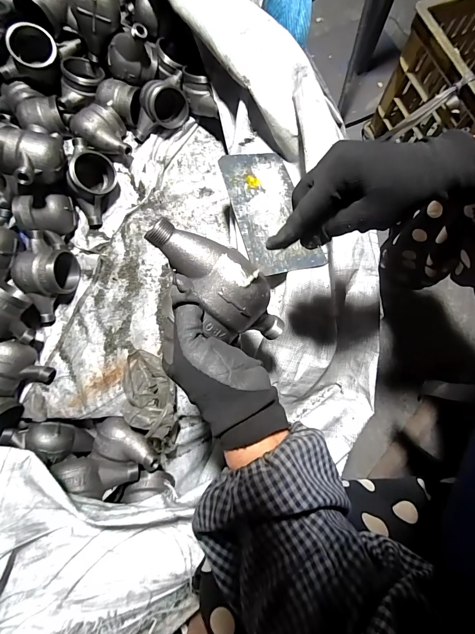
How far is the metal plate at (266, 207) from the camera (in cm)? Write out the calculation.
Edges: (251, 154), (291, 272)
Actual span: about 20.3 cm
Span in the image = sqrt((291 - 251)^2 + (272 - 154)^2) = 125 px
Focal length: about 320 px
Depth = focal length * actual span / span in the image = 320 * 20.3 / 125 = 52.0 cm
